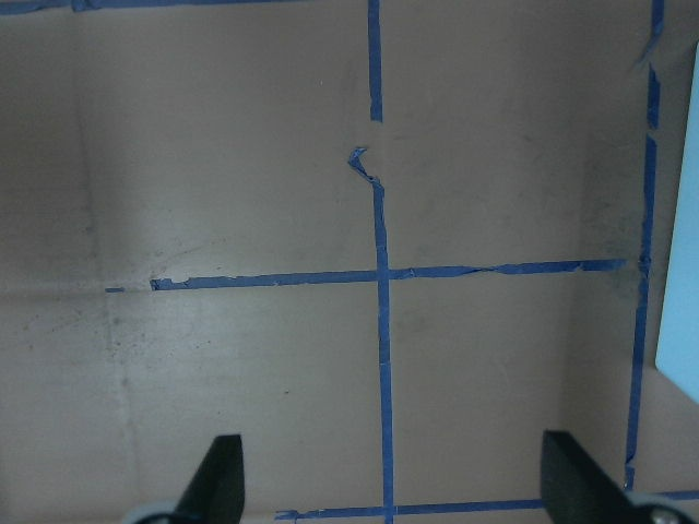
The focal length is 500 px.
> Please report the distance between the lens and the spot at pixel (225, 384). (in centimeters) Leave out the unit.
47.5
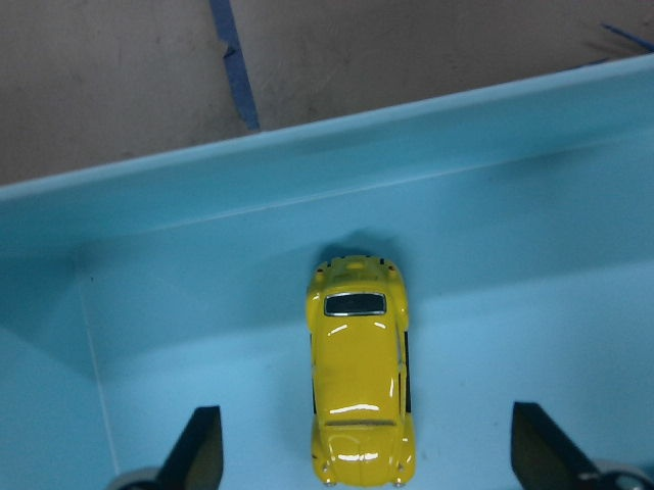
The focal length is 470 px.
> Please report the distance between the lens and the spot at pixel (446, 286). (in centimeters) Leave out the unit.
22.5
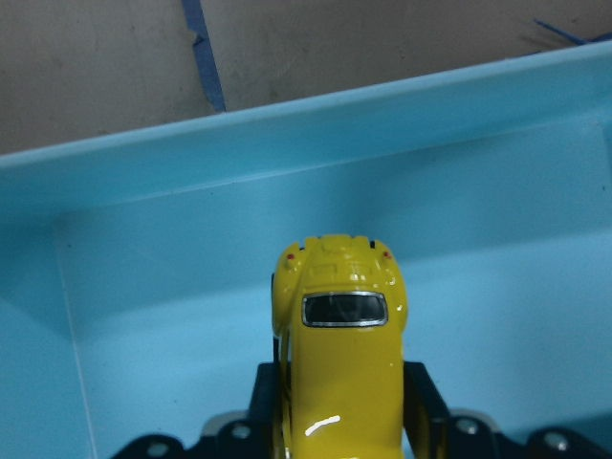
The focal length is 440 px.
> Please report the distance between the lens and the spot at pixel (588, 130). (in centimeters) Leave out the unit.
22.6
